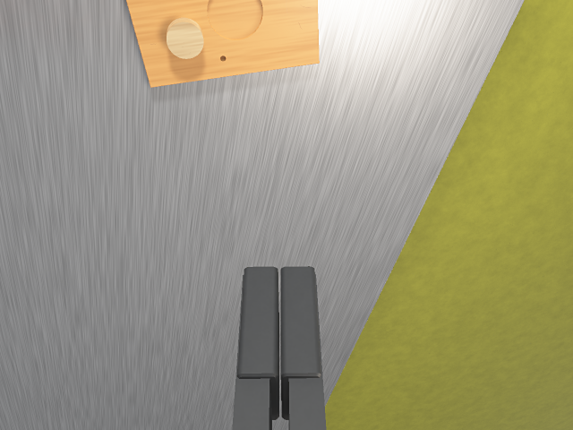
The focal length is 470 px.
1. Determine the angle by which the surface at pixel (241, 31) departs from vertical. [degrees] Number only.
89
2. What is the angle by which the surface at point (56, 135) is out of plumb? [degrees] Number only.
90
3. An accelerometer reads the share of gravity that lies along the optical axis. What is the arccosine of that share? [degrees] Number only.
41
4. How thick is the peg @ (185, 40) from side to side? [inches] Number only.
1
